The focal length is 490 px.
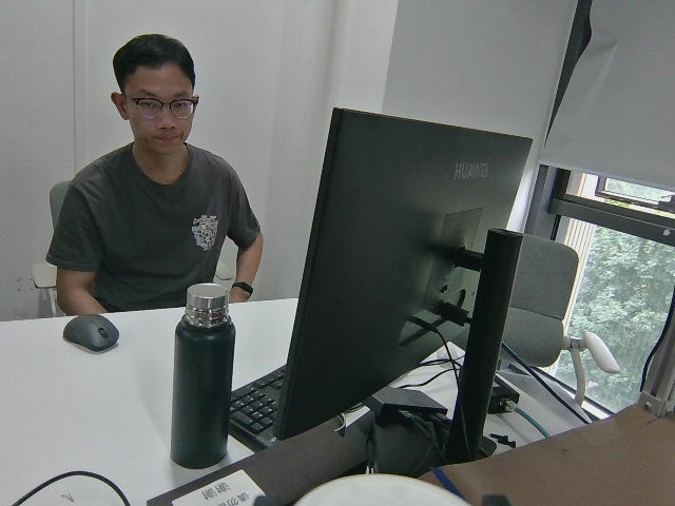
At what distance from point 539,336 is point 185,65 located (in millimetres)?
1287

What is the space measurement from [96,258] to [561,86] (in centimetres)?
203.0

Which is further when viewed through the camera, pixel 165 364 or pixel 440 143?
pixel 165 364

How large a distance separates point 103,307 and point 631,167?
197.4 centimetres

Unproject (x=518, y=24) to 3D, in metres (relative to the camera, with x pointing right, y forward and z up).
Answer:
(0.725, 1.965, 0.915)

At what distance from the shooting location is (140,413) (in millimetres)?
689

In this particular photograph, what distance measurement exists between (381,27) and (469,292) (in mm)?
1328

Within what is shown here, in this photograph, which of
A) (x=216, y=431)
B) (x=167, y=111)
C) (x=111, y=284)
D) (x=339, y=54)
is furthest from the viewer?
(x=339, y=54)

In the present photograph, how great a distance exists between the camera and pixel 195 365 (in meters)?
0.56

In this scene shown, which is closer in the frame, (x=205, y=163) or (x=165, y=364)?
(x=165, y=364)

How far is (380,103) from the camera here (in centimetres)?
176.5

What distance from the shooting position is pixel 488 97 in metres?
2.00

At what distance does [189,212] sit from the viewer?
1214mm

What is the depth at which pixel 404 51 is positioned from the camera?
68.34 inches

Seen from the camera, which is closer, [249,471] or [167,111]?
[249,471]

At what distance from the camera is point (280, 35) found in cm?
220.8

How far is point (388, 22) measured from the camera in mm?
1709

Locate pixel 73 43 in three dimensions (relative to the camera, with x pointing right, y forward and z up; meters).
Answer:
(-0.995, 1.822, 0.779)

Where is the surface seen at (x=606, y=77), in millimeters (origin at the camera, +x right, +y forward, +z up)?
(1134, 2057, 737)

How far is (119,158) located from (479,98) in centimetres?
143.2

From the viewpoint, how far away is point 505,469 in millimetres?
517

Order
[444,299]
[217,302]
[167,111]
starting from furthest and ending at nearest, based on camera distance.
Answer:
[167,111] → [444,299] → [217,302]

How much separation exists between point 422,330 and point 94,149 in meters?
1.79
